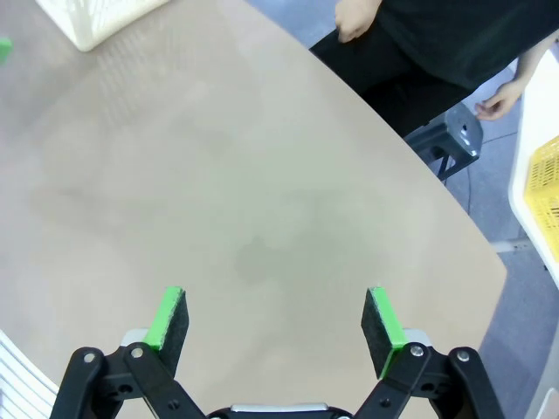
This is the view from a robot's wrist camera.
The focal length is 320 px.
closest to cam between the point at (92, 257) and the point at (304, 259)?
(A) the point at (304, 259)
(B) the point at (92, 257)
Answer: (B) the point at (92, 257)
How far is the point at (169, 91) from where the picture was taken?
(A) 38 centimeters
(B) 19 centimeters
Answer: (A) 38 centimeters
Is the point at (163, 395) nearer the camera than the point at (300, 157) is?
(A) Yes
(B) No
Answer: (A) Yes
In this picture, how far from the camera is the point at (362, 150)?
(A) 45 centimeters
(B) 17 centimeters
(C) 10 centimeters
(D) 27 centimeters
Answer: (A) 45 centimeters
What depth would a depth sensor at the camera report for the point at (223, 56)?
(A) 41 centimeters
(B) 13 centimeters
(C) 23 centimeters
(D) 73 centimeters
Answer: (A) 41 centimeters
